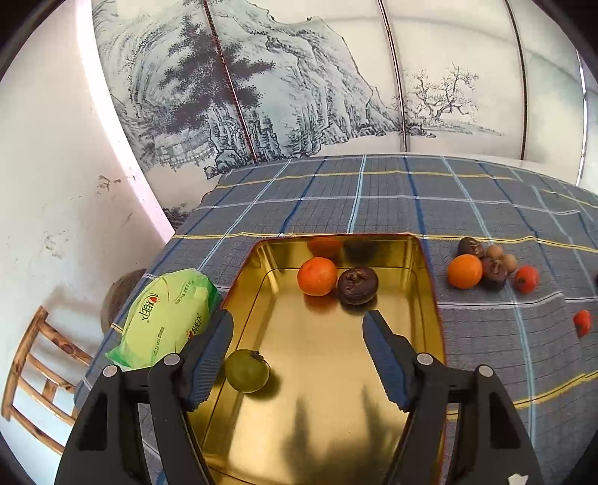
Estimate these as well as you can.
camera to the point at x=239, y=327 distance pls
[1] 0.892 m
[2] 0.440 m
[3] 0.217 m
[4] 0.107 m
3
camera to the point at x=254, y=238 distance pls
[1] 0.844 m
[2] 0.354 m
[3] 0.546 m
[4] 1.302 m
2
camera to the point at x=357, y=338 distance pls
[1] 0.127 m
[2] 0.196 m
2
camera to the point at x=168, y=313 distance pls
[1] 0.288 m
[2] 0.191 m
2
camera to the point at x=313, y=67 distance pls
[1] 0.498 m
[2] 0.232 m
1
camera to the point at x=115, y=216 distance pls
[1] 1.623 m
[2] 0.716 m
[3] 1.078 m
2
